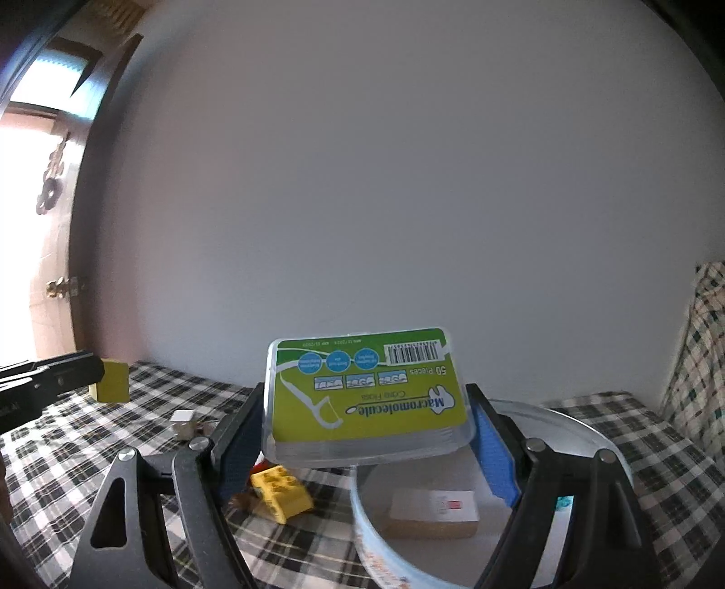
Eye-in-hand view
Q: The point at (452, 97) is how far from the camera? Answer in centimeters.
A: 33.3 cm.
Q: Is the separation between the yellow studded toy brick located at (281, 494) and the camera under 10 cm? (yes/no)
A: No.
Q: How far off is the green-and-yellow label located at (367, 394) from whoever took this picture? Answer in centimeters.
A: 9.0 cm.
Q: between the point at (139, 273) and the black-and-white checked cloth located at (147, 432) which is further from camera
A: The point at (139, 273).
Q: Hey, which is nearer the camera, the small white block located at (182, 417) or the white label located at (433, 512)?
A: The white label.
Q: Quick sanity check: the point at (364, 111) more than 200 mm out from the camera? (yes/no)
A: Yes.
